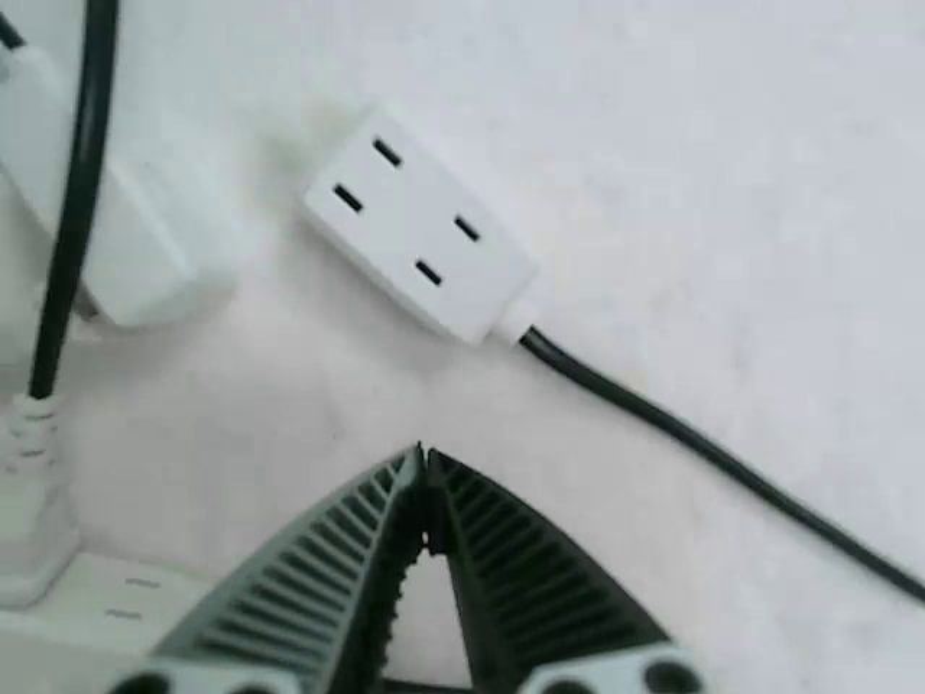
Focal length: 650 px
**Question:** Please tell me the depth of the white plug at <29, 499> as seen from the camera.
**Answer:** The camera is 12.6 centimetres from the white plug at <29, 499>.

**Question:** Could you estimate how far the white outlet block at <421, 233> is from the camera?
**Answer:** Roughly 13.6 centimetres from the viewpoint.

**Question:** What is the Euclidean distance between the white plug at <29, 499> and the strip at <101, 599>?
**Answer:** Around 2.5 centimetres.

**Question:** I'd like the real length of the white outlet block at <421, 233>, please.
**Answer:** Around 5.8 centimetres long.

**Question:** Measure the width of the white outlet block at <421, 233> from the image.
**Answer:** Maybe 2.8 centimetres.

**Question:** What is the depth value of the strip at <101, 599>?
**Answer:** It's roughly 13.4 centimetres from the lens.

